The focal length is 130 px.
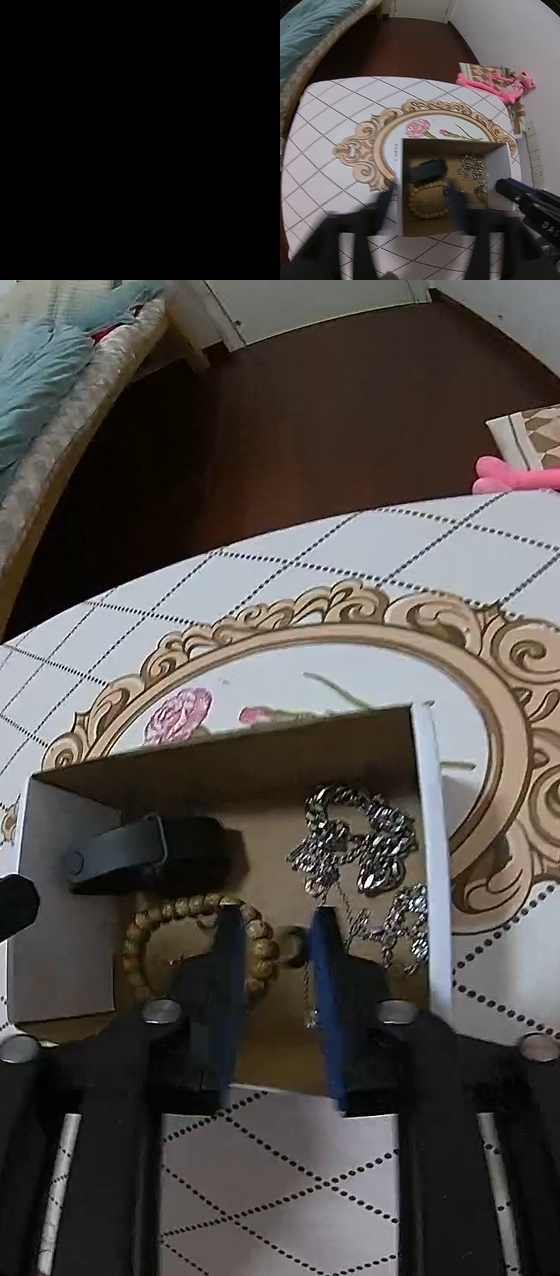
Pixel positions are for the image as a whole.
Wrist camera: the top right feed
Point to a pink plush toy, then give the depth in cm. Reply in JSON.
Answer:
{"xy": [514, 87], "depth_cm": 55.8}

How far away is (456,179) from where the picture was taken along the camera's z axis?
226 millimetres

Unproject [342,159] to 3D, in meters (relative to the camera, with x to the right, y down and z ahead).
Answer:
(-0.138, 0.033, 0.203)

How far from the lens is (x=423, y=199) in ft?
0.666

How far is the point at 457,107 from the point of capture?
0.286m

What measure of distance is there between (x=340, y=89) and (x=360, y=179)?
21.2cm

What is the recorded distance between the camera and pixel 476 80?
2.196 feet

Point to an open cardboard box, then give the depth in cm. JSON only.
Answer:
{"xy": [499, 164], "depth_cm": 20.4}

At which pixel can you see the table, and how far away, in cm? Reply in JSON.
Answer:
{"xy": [333, 133], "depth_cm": 21.5}

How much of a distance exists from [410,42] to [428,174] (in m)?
1.393

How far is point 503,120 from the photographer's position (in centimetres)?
30.5

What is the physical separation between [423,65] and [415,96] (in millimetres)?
866

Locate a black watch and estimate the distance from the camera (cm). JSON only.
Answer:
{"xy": [429, 170], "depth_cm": 17.0}

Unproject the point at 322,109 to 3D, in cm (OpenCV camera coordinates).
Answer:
(-21.5, -7.1, 22.7)

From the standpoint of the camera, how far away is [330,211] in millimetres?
166

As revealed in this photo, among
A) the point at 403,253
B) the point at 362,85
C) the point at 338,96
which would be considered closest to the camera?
the point at 403,253

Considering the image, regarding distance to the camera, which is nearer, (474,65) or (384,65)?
(474,65)

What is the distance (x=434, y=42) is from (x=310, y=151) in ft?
4.944

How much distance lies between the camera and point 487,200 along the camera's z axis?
22.1cm

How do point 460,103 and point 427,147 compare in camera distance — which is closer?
point 427,147

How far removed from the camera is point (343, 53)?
0.890 metres

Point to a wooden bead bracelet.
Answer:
(430, 200)
